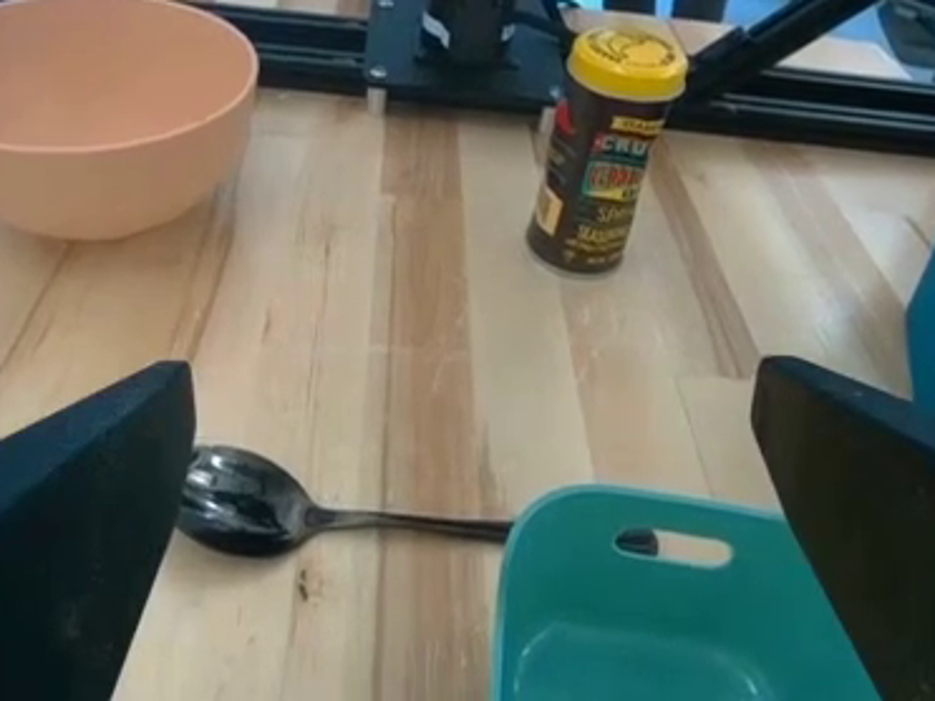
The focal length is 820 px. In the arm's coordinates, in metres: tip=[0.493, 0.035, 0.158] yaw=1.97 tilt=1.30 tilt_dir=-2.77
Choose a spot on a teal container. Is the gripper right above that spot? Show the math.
Teal container: at (628, 626)
Going straight down, the gripper lands: below the picture
Error right in the picture ≈ 0.068 m
Error up in the picture ≈ 0.058 m
Picture right, in the arm's axes = (cos(yaw), sin(yaw)) = (cos(1.97), sin(1.97)) = (-0.389, 0.921)
Picture up, in the arm's axes = (-sin(yaw), cos(yaw)) = (-0.921, -0.389)
Move = error right × picture right + error up × picture up = 0.068 × (-0.389, 0.921) + 0.058 × (-0.921, -0.389) = (-0.080, 0.040) m
Goal = tip + move = (0.493, 0.035) + (-0.080, 0.040) = (0.413, 0.075) m
Distance to move = √((-0.080)² + 0.040²) = 0.089 m
Lined up (within 0.02 m)? 0.089 ≥ 0.02, so no
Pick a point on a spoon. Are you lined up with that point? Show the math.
Spoon: at (253, 515)
Going straight down, the gripper lands: below the picture
Error right in the picture ≈ -0.050 m
Error up in the picture ≈ 0.085 m
Picture right, in the arm's axes = (cos(yaw), sin(yaw)) = (cos(1.97), sin(1.97)) = (-0.389, 0.921)
Picture up, in the arm's axes = (-sin(yaw), cos(yaw)) = (-0.921, -0.389)
Move = error right × picture right + error up × picture up = -0.050 × (-0.389, 0.921) + 0.085 × (-0.921, -0.389) = (-0.059, -0.079) m
Goal = tip + move = (0.493, 0.035) + (-0.059, -0.079) = (0.434, -0.044) m
Distance to move = √((-0.059)² + (-0.079)²) = 0.099 m
Lined up (within 0.02 m)? 0.099 ≥ 0.02, so no
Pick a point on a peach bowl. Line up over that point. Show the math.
Peach bowl: at (74, 94)
Going straight down, the gripper lands: below the picture
Error right in the picture ≈ -0.174 m
Error up in the picture ≈ 0.305 m
Picture right, in the arm's axes = (cos(yaw), sin(yaw)) = (cos(1.97), sin(1.97)) = (-0.389, 0.921)
Picture up, in the arm's axes = (-sin(yaw), cos(yaw)) = (-0.921, -0.389)
Move = error right × picture right + error up × picture up = -0.174 × (-0.389, 0.921) + 0.305 × (-0.921, -0.389) = (-0.213, -0.279) m
Goal = tip + move = (0.493, 0.035) + (-0.213, -0.279) = (0.280, -0.244) m
Distance to move = √((-0.213)² + (-0.279)²) = 0.351 m
Lined up before the move (within 0.02 m)? 0.351 ≥ 0.02, so no
